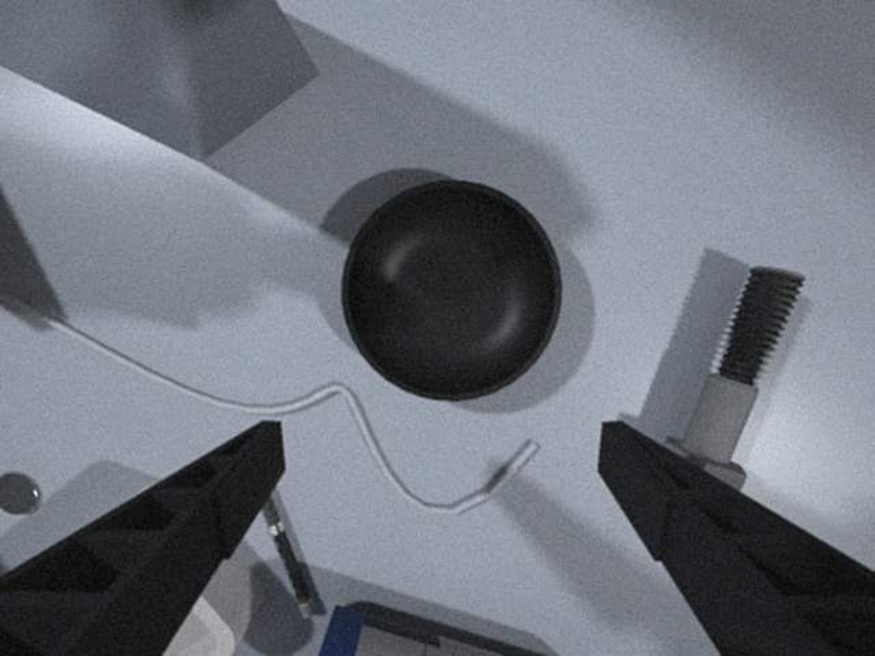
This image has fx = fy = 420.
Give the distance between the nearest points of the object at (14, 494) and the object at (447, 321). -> 18.7 centimeters
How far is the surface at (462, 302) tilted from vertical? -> 90°
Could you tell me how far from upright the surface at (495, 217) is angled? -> 39°
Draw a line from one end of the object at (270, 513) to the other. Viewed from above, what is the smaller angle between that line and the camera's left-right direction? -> 72°
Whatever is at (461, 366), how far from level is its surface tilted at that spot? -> 41°
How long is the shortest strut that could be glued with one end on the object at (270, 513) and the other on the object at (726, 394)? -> 17.9 centimeters
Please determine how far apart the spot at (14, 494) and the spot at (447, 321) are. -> 23.6 centimeters
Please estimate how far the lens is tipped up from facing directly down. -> 6°
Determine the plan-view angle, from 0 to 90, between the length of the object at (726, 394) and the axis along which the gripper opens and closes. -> 72°
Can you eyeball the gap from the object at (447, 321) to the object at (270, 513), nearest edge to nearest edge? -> 8.4 centimeters
